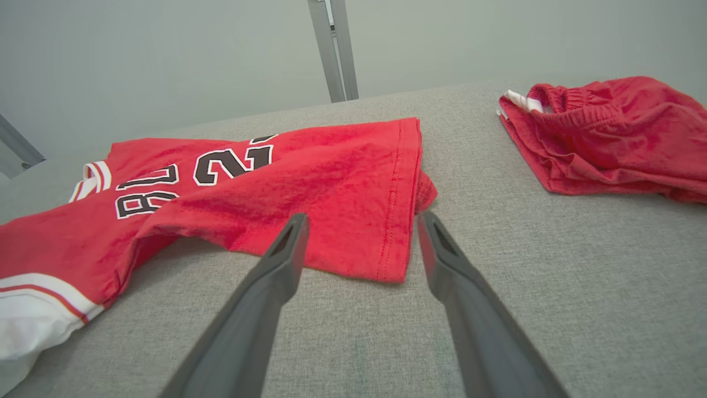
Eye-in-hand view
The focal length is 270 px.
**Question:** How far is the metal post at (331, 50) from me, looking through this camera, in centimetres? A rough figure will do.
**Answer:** 64 centimetres

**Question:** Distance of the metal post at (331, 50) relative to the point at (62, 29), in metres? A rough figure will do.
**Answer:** 0.64 metres

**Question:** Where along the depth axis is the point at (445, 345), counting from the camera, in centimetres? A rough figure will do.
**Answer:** 15 centimetres

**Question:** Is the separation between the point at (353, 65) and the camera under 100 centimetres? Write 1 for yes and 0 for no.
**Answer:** 1

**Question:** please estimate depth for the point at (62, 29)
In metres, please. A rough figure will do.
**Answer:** 0.59 metres

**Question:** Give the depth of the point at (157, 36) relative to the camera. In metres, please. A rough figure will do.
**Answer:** 0.62 metres

